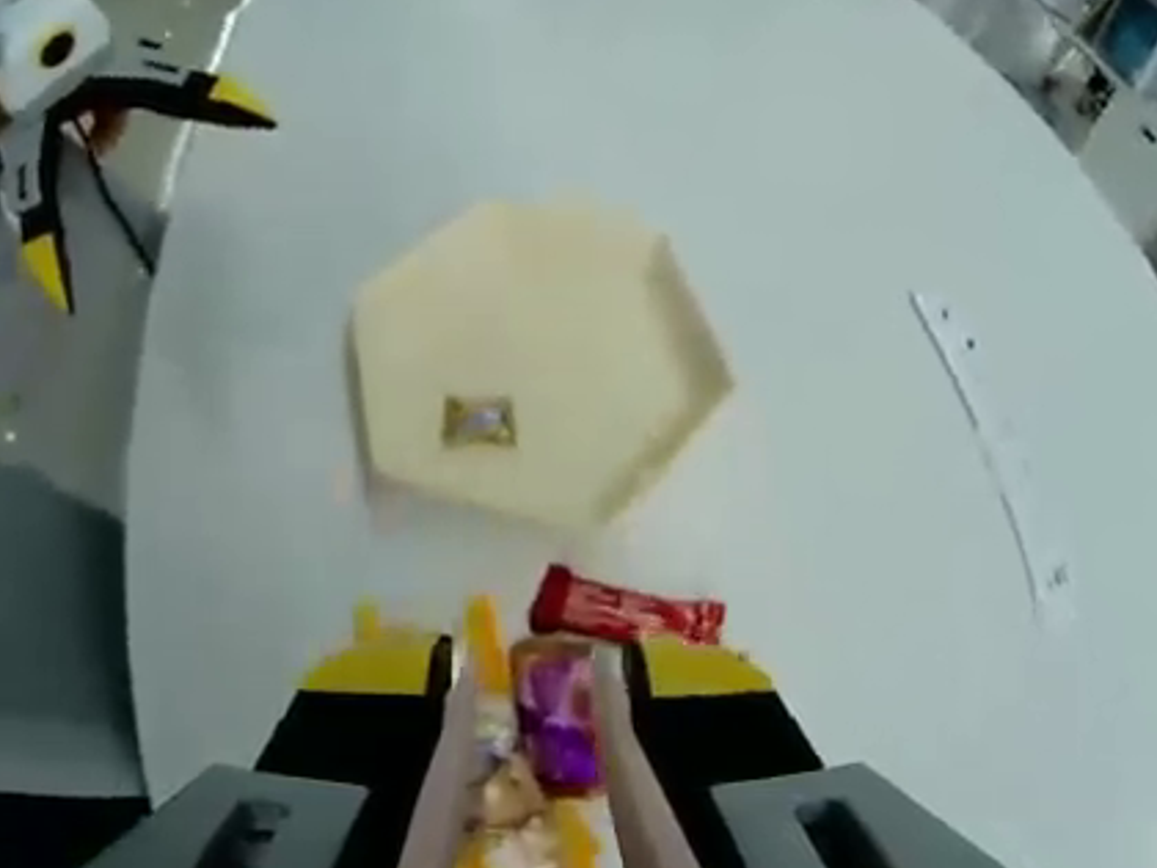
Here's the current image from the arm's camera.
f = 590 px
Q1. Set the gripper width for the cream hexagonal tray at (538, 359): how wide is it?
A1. About 21.5 centimeters across.

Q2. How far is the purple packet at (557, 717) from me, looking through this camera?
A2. 24.0 centimeters, roughly.

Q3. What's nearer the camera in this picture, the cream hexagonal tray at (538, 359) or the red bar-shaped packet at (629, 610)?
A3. The red bar-shaped packet is nearer the lens.

